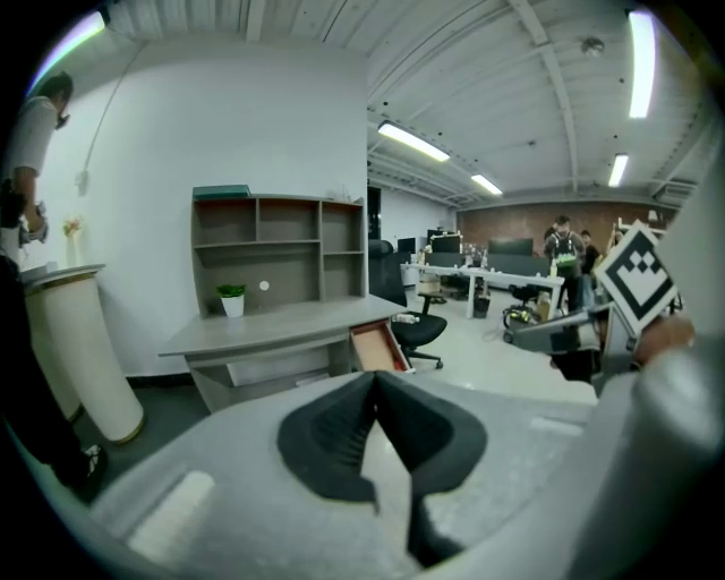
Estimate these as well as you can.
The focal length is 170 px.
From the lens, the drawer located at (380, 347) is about 777mm away.
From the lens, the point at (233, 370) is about 799mm away.
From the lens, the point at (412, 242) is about 3389mm away.
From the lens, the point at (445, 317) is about 2507mm away.
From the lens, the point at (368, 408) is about 97mm away.
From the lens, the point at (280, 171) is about 783mm away.
